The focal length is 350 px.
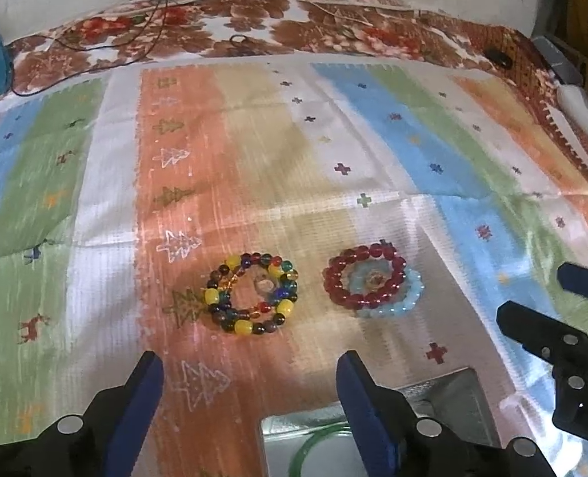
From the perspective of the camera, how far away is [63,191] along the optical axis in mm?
336

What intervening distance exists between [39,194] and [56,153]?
8.1cm

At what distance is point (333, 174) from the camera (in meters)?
0.39

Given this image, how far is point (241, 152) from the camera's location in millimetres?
408

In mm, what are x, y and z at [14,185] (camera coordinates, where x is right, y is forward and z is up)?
(-347, 337, 77)

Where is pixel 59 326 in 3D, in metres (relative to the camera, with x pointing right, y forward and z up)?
(-0.192, 0.235, -0.070)

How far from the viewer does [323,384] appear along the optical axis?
24.4 centimetres

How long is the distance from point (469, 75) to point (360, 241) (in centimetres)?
70.1

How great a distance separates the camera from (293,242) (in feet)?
1.08

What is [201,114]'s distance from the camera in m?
0.45

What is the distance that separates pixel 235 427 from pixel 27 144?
0.48 metres

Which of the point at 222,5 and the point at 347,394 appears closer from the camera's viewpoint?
the point at 347,394

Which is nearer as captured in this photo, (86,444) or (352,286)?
(86,444)

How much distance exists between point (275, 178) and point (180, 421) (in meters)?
0.27

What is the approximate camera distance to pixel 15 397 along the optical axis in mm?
187

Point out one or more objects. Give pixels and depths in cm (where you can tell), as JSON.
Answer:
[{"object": "pale blue bead bracelet", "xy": [409, 298]}, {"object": "green bangle", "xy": [303, 472]}, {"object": "red bead bracelet", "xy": [366, 275]}, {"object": "multicoloured bead bracelet", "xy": [252, 295]}, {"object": "striped cloth", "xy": [43, 215], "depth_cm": 30.9}]

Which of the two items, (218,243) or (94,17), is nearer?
(218,243)

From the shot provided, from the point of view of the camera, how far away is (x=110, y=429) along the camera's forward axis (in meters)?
0.07
